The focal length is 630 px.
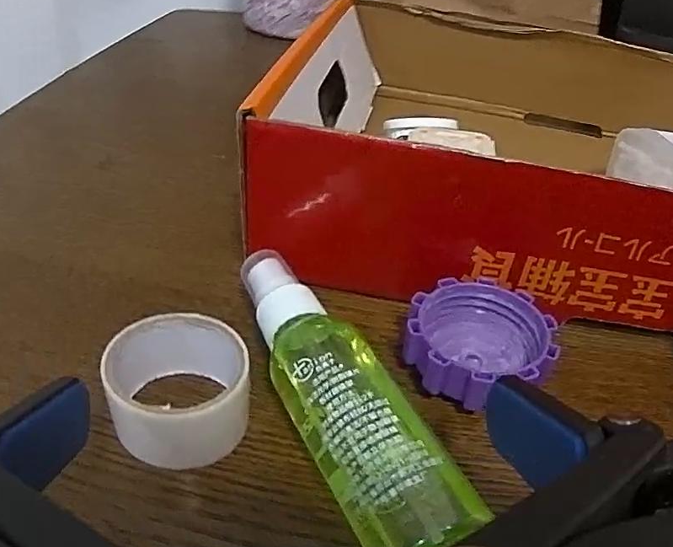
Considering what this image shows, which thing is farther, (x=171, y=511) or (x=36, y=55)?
(x=36, y=55)

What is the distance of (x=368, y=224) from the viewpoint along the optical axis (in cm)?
22.9

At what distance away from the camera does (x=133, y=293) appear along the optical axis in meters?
0.242

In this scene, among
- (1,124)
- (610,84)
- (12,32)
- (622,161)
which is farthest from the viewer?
(12,32)

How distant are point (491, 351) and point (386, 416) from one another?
0.064 m

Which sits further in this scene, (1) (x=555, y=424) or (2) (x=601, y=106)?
(2) (x=601, y=106)

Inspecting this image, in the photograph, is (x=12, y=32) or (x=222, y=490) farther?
(x=12, y=32)

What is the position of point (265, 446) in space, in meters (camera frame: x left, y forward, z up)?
(0.021, 0.189, -0.054)

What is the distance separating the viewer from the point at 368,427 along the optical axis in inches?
6.32

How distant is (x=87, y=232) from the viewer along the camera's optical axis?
0.274 m

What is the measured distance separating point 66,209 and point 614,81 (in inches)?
13.95

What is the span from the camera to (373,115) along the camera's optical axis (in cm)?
39.7

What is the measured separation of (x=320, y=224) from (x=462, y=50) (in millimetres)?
232

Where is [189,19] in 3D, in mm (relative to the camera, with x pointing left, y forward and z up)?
(143, 572, 249)

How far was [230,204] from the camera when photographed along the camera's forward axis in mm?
301

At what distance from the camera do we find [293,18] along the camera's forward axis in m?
0.519

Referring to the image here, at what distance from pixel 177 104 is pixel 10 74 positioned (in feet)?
1.657

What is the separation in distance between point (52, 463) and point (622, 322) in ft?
0.694

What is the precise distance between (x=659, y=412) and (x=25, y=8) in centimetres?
79.8

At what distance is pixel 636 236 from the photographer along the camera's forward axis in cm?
20.9

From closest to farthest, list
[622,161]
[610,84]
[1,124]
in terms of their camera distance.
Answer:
1. [622,161]
2. [1,124]
3. [610,84]

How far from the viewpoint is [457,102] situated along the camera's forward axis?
420 millimetres

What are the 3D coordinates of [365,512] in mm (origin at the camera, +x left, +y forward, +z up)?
(-8, 149, -60)
